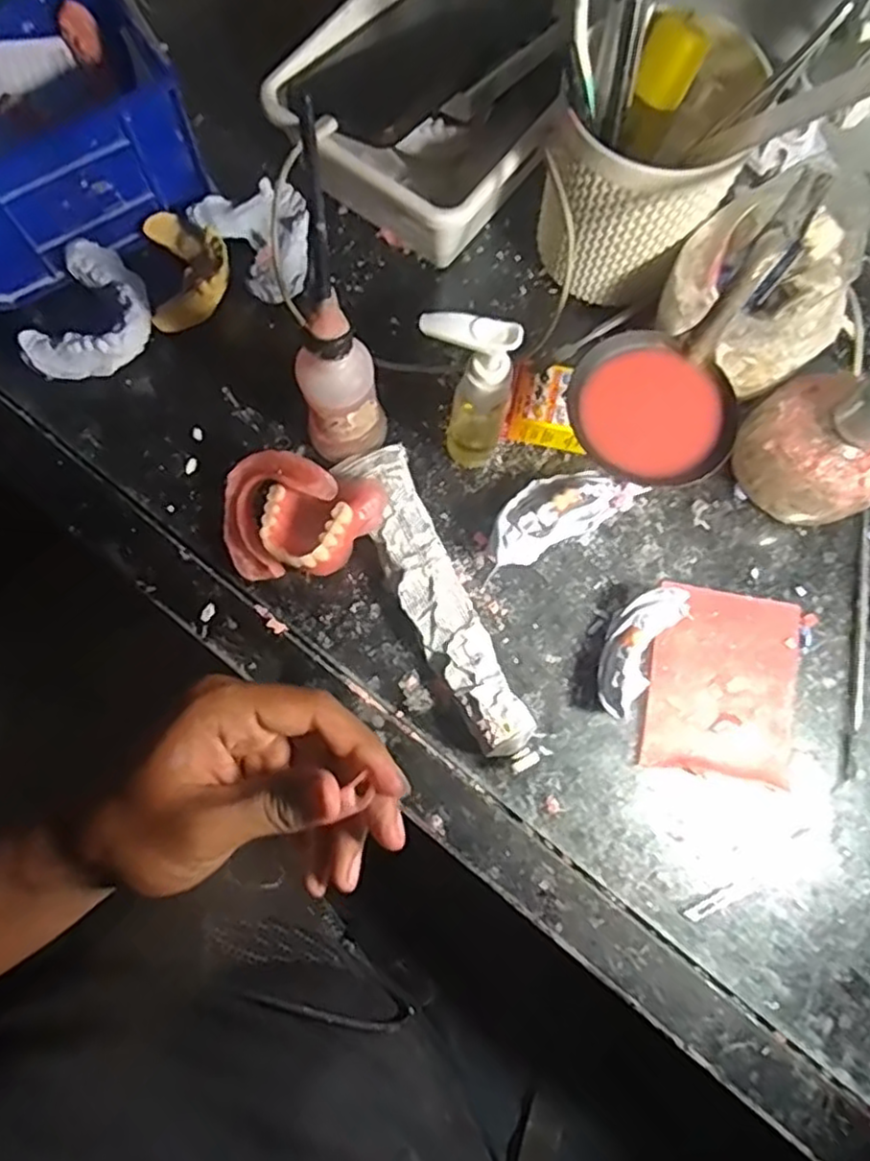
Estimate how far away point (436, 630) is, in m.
0.35
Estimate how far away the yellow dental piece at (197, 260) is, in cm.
41.3
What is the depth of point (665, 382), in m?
0.27
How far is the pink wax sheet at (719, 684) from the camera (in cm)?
37.3
